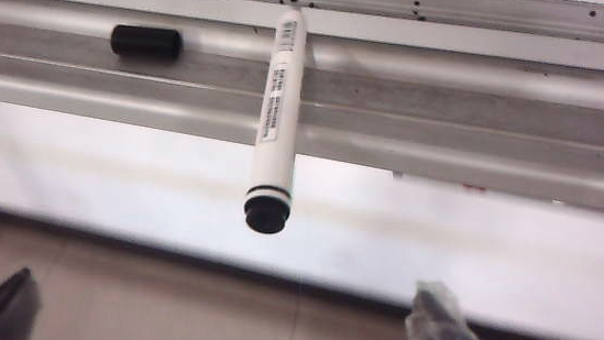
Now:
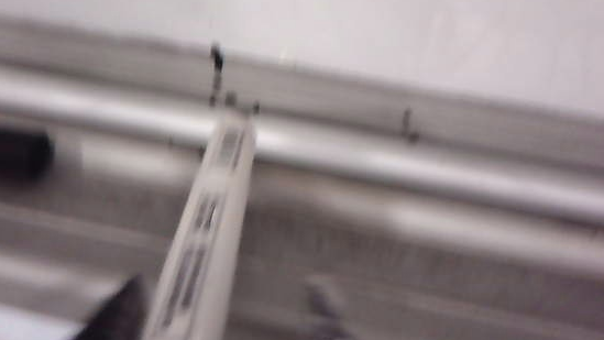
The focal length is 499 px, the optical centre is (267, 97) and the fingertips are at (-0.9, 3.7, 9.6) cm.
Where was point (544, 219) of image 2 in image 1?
[511, 66]
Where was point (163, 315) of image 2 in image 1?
[263, 132]
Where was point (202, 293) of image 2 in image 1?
[280, 118]
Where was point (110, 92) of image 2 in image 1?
[213, 0]
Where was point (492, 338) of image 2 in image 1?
[460, 139]
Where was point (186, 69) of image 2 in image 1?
out of view
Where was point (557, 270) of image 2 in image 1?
[518, 97]
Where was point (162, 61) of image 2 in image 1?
out of view
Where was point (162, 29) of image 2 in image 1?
out of view
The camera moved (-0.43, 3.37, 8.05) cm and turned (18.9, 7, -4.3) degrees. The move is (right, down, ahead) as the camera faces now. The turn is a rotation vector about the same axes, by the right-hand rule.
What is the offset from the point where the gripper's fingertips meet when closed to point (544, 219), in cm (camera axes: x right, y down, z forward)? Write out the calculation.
Same point in image 1: (511, 66)
Lens distortion: small
Without the rotation = (511, 66) rotated by (-18.9, -7, 4.3) degrees = (442, 248)
Shift in x = 442 − 544 = -102 px
Pixels from centre = 442 − 267 = 175 px
Depth = (focal length × move right − pixels from centre × move ahead) ÷ shift = (499 × (-0.43) − 175 × 8.05) ÷ (-102) = (-214.57 − 1408.75) ÷ (-102) = -1623.32 ÷ (-102) = 15.9 cm
Right of the camera = (x − centre x) × depth ÷ focal length = (544 − 267) × 15.9 ÷ 499 = 8.8 cm
Down from the camera = (y − centre y) × depth ÷ focal length = (219 − 97) × 15.9 ÷ 499 = 3.9 cm
Offset = (right, down, depth) − fingertips = (8.8, 3.9, 15.9) − (-0.9, 3.7, 9.6) = (9.7, 0.2, 6.3) cm
If I closed now, would that point be between the fingertips? no
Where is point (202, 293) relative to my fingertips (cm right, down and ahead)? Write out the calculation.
Same point in image 1: (280, 118)
Lens distortion: small
Without the rotation = (280, 118) rotated by (-18.9, -7, 4.3) degrees = (209, 291)
Shift in x = 209 − 202 = 7 px, too small to triangulate
Depth ≈ 9.5 cm
Right of the camera = (x − centre x) × depth ÷ focal length = (202 − 267) × 9.5 ÷ 499 = -1.2 cm
Down from the camera = (y − centre y) × depth ÷ focal length = (293 − 97) × 9.5 ÷ 499 = 3.7 cm
Offset = (right, down, depth) − fingertips = (-1.2, 3.7, 9.5) − (-0.9, 3.7, 9.6) = (-0.3, 0.0, -0.1) cm
If I closed now, would that point be between the fingertips? yes
